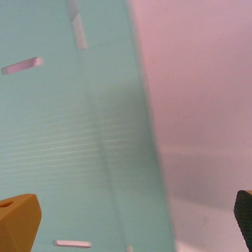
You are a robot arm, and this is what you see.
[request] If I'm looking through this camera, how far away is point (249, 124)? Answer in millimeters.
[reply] Close to 225 mm.
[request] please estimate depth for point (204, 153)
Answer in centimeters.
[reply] 25.1 cm, roughly.
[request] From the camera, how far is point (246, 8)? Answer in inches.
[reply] The camera is 8.7 in from point (246, 8).
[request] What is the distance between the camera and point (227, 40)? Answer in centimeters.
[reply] Looks like 22.8 cm.
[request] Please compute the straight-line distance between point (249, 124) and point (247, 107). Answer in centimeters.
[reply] Approximately 2.0 cm.
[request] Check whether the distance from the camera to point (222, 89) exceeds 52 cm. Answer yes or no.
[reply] No
